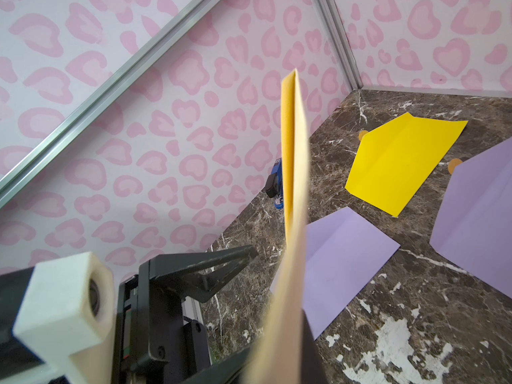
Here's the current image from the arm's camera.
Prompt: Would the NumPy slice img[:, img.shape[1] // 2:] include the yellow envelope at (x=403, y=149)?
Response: yes

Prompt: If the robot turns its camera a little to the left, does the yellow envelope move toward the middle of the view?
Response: no

